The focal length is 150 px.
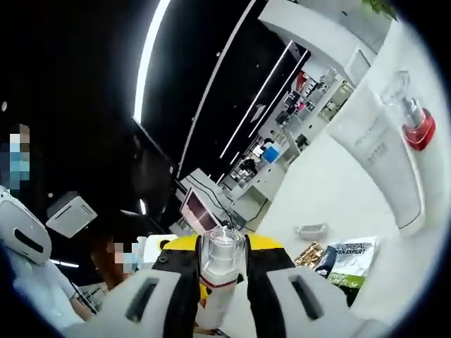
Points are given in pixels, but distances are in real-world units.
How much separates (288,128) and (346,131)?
4.06 meters

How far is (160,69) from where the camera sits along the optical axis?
1.65 m

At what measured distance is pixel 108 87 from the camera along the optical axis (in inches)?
45.64

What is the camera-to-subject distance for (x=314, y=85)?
3825mm

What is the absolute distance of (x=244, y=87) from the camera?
3.60 m

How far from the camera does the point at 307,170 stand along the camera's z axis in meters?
0.66

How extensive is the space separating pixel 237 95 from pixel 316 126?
2.51m

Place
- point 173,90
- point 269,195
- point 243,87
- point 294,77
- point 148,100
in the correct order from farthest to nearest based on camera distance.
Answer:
point 294,77
point 243,87
point 269,195
point 173,90
point 148,100

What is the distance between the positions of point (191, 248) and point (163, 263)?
0.02 meters

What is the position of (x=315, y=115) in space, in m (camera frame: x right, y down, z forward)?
(1.439, -0.836, 1.907)

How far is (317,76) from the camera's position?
3.58 metres

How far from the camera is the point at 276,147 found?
3085 millimetres

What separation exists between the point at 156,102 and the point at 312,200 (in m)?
2.50

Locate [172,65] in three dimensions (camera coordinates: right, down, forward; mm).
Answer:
(-761, -1563, 1741)

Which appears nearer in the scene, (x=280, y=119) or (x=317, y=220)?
(x=317, y=220)

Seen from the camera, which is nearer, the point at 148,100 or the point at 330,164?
the point at 330,164

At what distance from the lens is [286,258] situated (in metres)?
0.07
